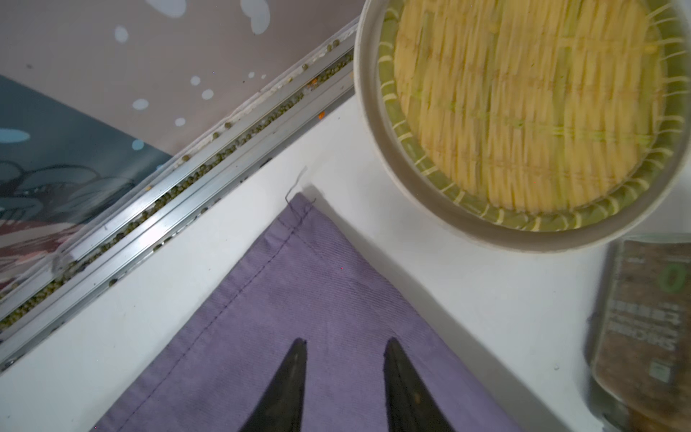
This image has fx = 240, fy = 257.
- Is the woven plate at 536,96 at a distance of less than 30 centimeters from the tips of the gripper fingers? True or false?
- true
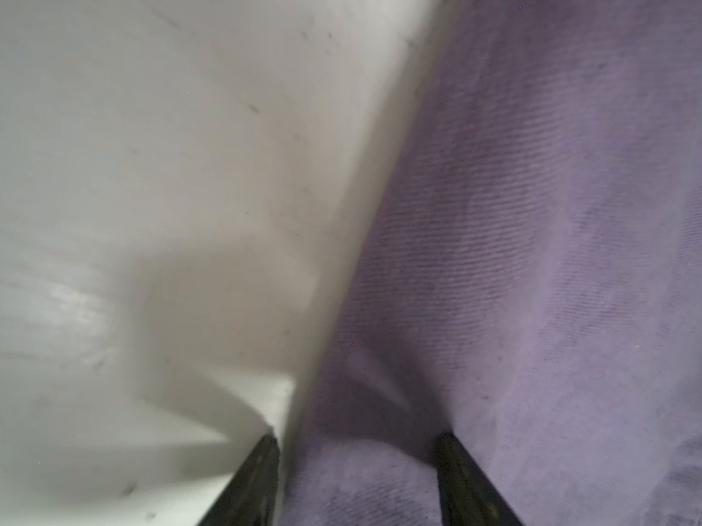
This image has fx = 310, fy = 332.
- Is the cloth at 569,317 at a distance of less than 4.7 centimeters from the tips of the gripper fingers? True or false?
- false
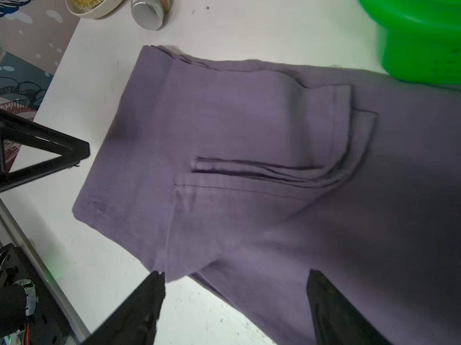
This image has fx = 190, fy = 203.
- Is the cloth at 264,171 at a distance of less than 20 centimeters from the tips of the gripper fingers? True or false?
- true
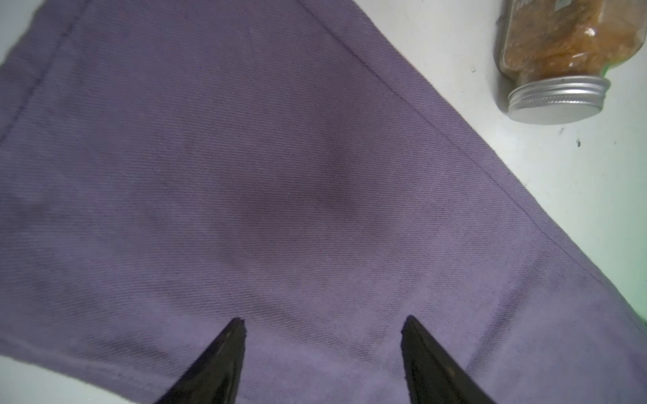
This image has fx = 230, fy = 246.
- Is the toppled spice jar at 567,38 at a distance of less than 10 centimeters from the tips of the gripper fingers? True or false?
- false
